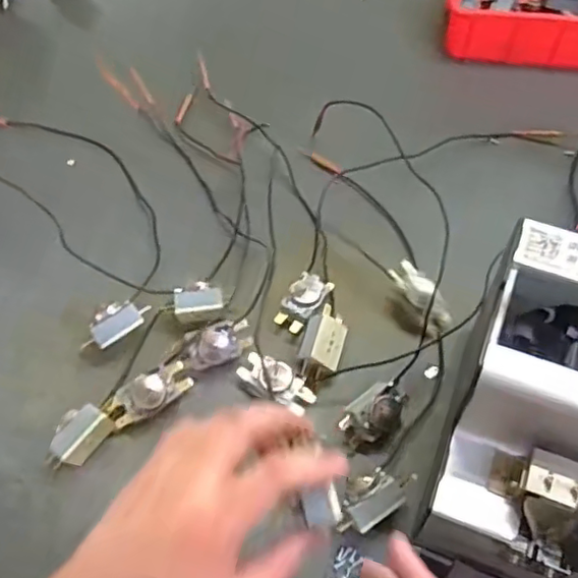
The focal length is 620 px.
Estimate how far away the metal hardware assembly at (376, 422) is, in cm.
45.2
